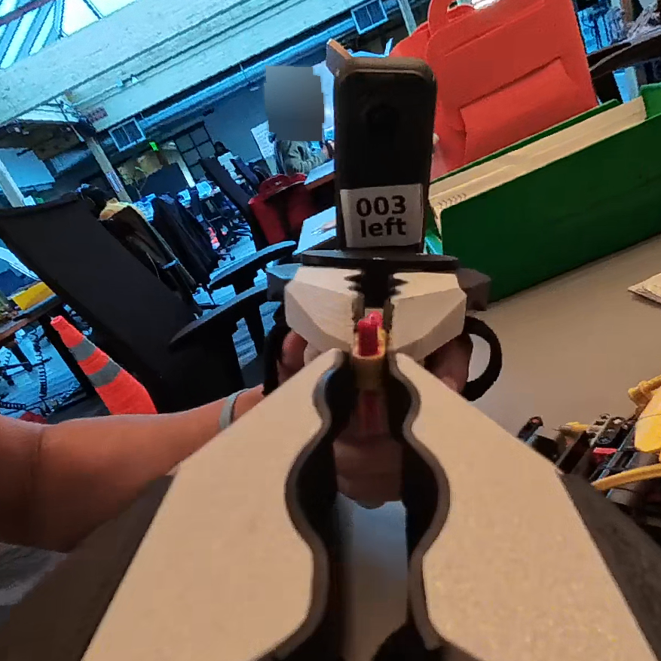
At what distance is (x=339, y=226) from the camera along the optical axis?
31.5cm

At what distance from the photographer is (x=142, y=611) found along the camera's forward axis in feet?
0.233

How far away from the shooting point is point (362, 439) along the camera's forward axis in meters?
0.257

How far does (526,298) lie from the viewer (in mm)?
559

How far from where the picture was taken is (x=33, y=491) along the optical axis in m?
0.428

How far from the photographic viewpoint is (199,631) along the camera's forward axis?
0.222 feet
